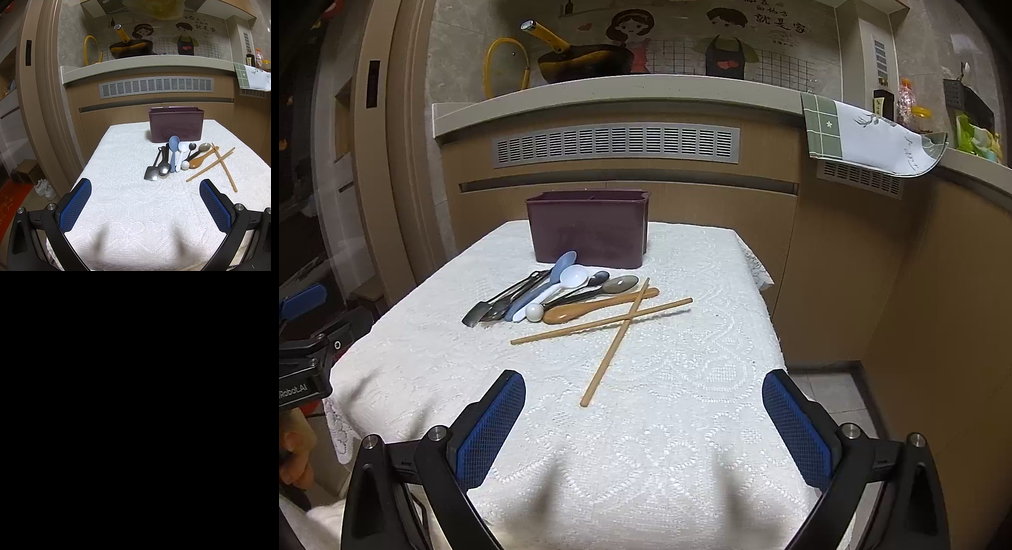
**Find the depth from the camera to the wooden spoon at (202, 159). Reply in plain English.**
Its depth is about 30.4 cm.

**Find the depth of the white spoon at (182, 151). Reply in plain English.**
Its depth is about 35.5 cm.

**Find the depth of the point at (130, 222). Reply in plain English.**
Its depth is about 18.0 cm.

